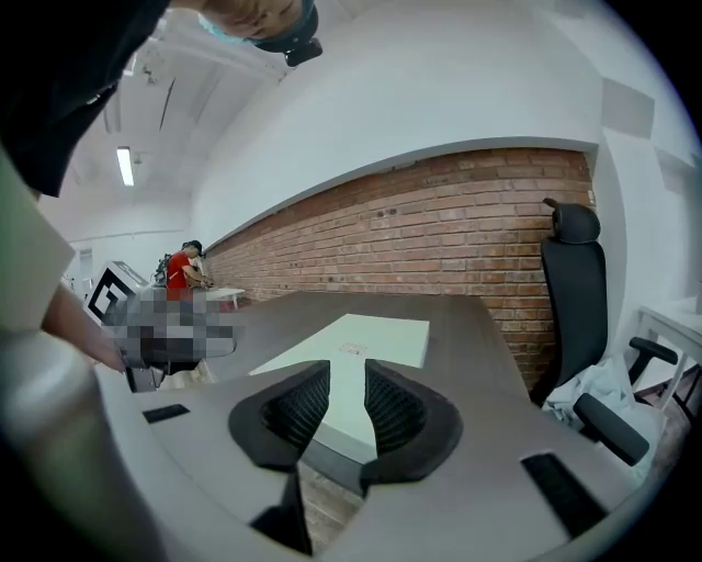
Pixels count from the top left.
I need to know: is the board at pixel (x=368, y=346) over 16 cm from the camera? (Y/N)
Y

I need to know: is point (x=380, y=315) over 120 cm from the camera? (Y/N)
N

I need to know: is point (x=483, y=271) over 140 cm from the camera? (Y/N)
N

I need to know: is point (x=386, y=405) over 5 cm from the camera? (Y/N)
Y

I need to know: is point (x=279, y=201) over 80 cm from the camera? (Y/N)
Y

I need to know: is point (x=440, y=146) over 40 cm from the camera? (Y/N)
Y

